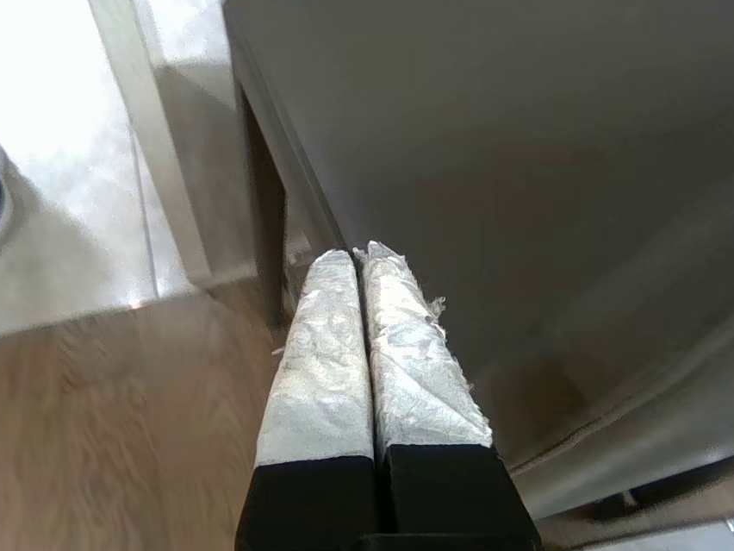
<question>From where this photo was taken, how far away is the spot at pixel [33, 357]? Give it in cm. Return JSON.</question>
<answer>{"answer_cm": 85.3}</answer>
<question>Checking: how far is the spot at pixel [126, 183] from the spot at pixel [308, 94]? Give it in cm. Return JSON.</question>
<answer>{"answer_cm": 80.5}</answer>
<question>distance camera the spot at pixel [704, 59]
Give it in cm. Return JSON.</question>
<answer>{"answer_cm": 44.0}</answer>
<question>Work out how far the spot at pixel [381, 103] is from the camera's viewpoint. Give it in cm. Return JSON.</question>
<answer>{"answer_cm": 38.7}</answer>
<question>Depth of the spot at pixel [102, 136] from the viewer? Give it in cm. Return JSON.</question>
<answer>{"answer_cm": 112.0}</answer>
